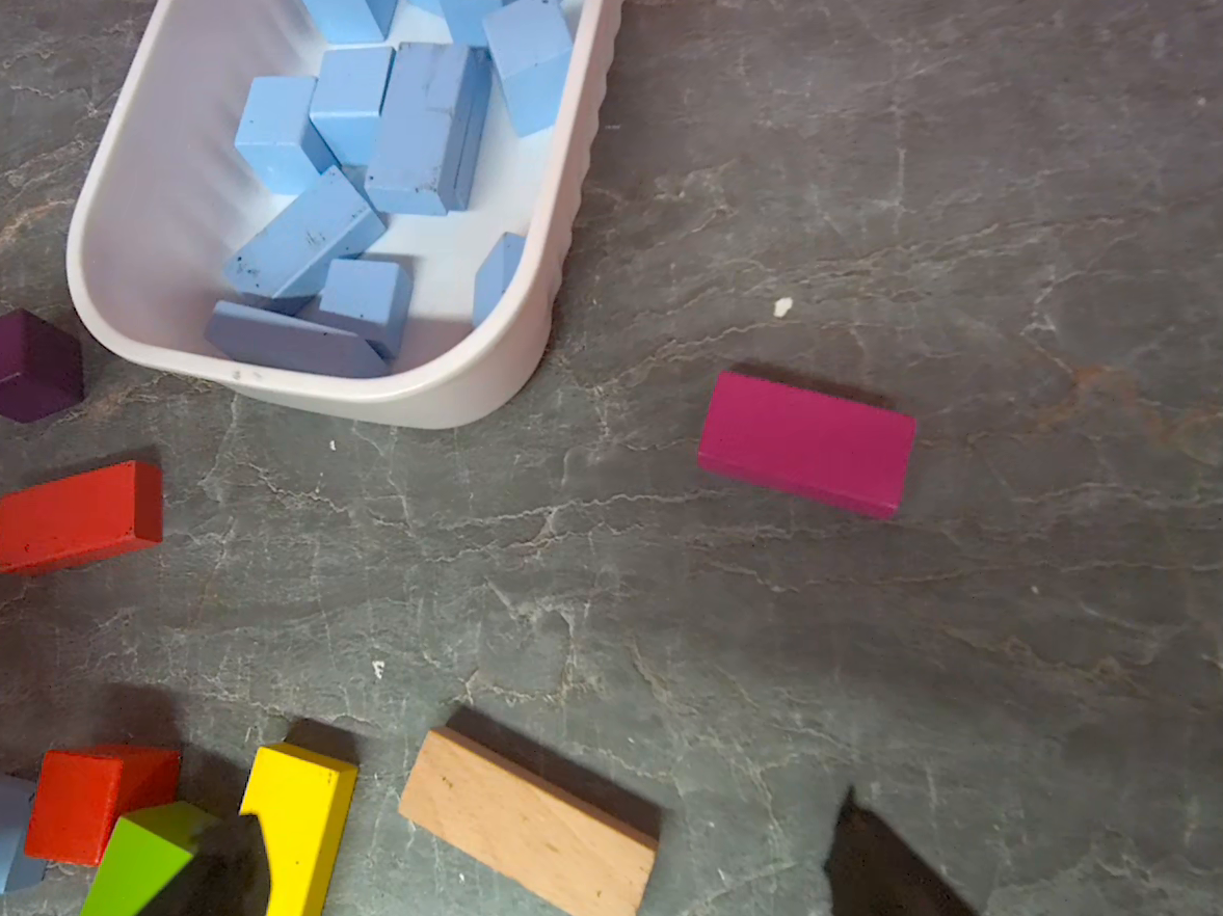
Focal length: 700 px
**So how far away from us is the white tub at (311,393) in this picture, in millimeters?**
I'd say 197 mm.

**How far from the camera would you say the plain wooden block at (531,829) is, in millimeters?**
The camera is 203 mm from the plain wooden block at (531,829).

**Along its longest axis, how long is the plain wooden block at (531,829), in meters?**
Approximately 0.074 m.

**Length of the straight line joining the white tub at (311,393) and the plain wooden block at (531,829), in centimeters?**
They're about 13.3 cm apart.

